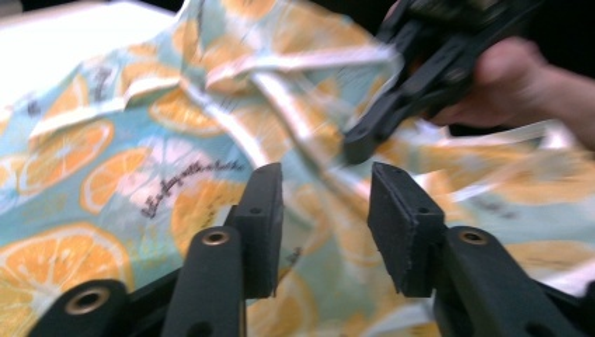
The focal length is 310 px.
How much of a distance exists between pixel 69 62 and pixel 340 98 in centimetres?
31.2

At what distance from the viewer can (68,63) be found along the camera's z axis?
0.32 metres

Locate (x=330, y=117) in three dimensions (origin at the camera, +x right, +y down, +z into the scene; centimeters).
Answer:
(1.8, -2.8, 16.8)

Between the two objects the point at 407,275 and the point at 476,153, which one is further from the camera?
the point at 476,153

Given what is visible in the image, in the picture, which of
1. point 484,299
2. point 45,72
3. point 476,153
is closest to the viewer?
point 484,299

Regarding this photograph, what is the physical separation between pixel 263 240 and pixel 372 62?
139 millimetres

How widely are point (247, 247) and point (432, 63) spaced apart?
0.489 ft

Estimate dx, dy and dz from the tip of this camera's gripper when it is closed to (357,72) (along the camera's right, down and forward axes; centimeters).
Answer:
(2.4, -6.2, 6.0)

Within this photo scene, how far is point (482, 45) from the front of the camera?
161 mm

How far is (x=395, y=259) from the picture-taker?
8.0 centimetres

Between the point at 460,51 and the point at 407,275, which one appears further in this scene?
the point at 460,51

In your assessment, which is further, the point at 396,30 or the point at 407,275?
the point at 396,30

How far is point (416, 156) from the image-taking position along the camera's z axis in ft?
0.55

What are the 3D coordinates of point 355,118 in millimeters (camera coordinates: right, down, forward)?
(32, -28, 170)

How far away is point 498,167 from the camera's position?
157 millimetres

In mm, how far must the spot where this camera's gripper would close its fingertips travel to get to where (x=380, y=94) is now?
90

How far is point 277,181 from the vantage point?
3.49 inches

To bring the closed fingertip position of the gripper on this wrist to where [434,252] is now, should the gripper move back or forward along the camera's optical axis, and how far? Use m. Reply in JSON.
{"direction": "back", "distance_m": 0.042}

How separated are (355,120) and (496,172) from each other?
78 mm

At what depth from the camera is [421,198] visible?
0.08 m

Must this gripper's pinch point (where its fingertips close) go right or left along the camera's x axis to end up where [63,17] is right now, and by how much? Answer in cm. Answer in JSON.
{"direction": "left", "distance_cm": 31.1}

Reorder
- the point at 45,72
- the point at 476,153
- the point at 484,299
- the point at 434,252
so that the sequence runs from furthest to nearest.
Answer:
the point at 45,72, the point at 476,153, the point at 434,252, the point at 484,299

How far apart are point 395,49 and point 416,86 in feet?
0.11

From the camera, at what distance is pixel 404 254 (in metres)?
0.07

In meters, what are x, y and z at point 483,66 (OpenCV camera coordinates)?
(0.099, -0.055, 0.162)

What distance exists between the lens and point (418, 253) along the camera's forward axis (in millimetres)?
73

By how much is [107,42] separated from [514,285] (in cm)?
44.9
